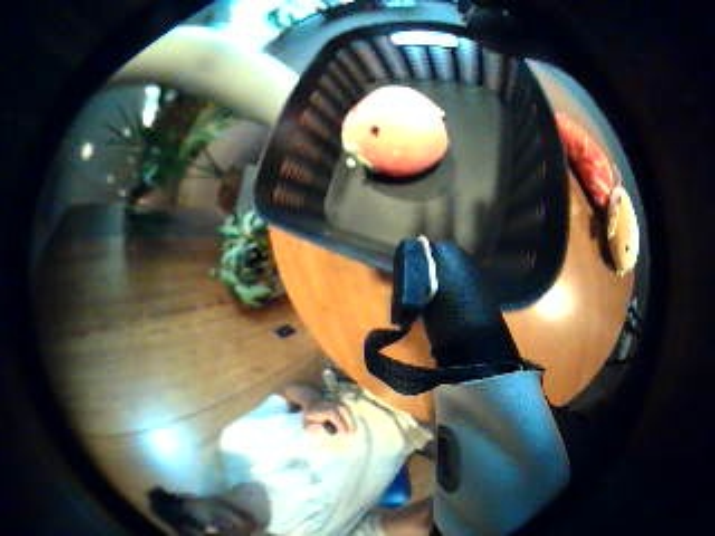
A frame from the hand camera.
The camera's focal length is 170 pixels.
Please tell me the depth of pixel [385, 284] as seen from the camera. 27.0 centimeters
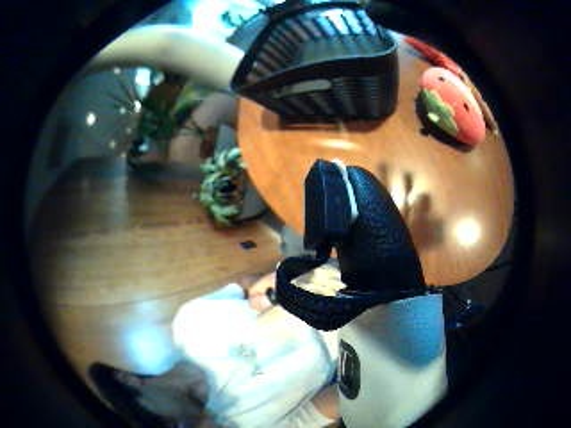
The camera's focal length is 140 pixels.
Please tell me the depth of pixel [279, 139] as seen from the camera. 31.6 centimeters
